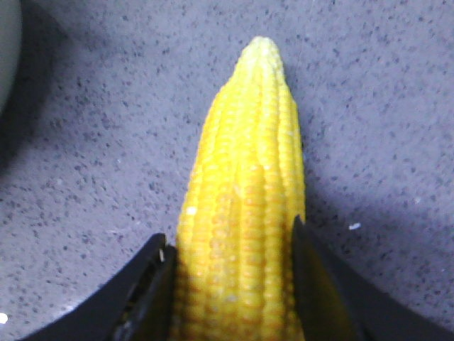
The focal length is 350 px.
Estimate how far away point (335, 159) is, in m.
0.174
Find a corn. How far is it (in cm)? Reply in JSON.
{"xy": [245, 197], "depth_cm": 12.1}
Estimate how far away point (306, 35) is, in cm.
20.3
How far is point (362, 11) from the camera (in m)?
0.204
